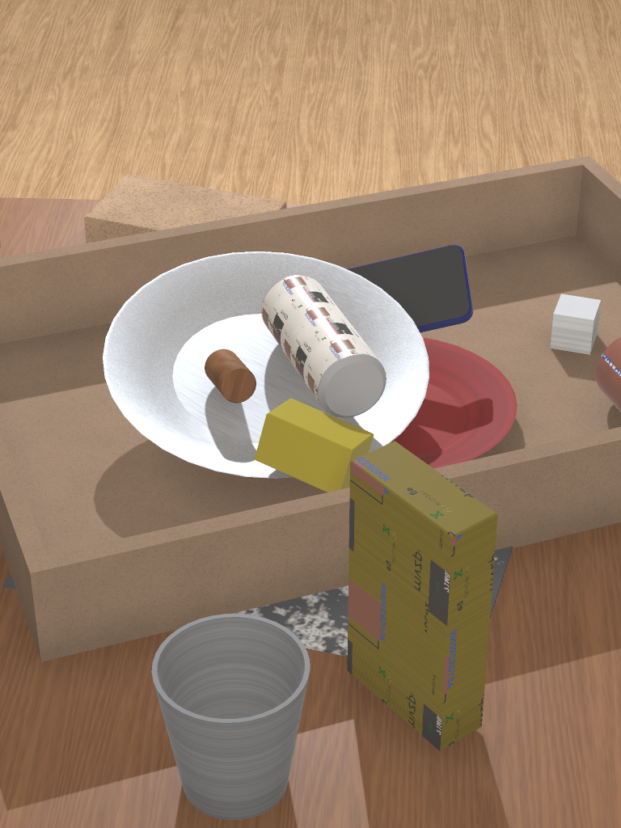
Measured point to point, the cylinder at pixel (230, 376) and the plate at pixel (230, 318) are 0.11 meters apart.
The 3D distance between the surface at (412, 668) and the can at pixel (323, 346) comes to 0.29 meters.
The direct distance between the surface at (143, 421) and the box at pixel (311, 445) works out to 0.14 meters.
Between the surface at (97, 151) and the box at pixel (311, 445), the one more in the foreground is the box at pixel (311, 445).
